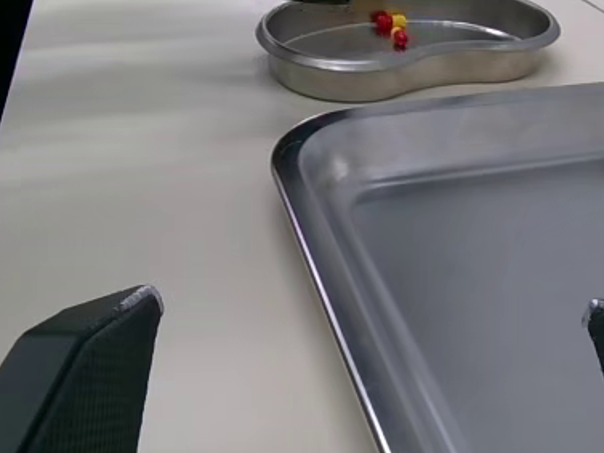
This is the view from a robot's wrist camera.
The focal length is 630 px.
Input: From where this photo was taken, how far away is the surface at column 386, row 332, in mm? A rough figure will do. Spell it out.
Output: One hundred ninety-six millimetres
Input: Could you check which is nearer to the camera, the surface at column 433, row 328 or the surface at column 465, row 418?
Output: The surface at column 465, row 418
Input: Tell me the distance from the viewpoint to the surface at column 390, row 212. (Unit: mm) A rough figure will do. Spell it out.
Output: Two hundred fifty millimetres
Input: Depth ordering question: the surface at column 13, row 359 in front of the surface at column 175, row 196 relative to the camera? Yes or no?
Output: Yes
